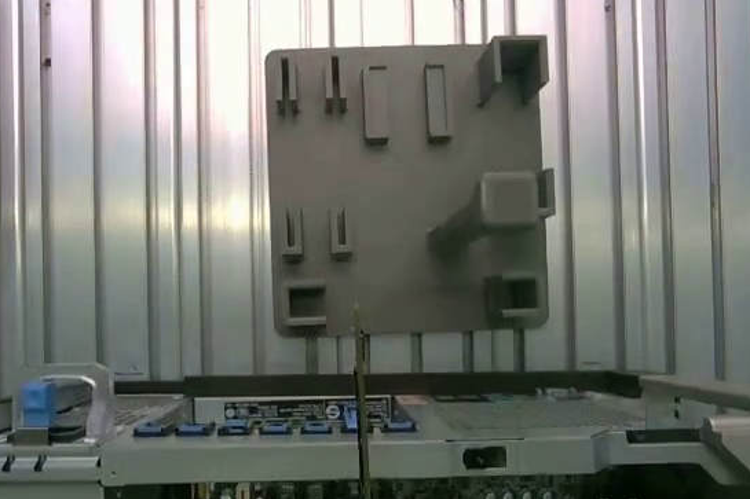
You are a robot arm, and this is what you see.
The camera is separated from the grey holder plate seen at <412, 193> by 407 mm.
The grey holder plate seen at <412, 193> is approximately 201 mm in width.
